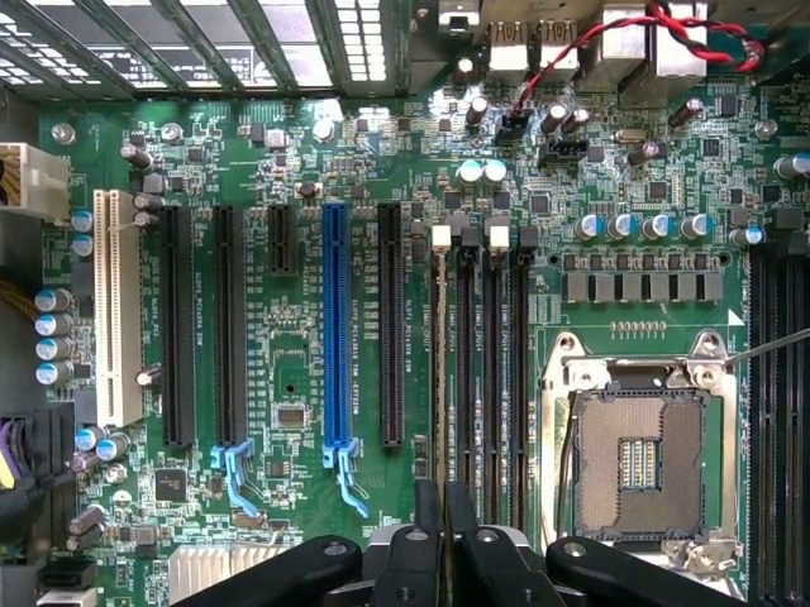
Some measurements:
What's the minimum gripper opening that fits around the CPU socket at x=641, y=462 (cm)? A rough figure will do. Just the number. 5
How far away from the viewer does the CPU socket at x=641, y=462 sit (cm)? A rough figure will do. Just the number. 19
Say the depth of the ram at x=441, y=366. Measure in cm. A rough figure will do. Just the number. 19
